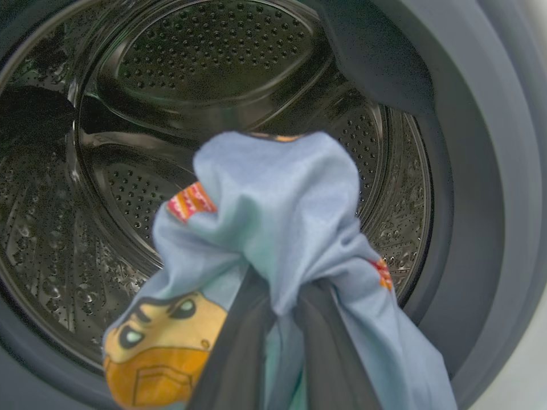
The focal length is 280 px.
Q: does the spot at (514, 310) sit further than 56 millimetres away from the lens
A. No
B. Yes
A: B
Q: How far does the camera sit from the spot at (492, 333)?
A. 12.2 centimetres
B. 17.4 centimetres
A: A
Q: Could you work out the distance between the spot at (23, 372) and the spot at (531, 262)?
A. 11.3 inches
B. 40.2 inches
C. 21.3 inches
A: A
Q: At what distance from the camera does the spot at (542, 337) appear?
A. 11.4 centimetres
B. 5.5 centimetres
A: A
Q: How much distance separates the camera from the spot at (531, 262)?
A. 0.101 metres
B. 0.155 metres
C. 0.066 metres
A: A
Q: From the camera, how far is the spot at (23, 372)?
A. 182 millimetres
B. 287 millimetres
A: A
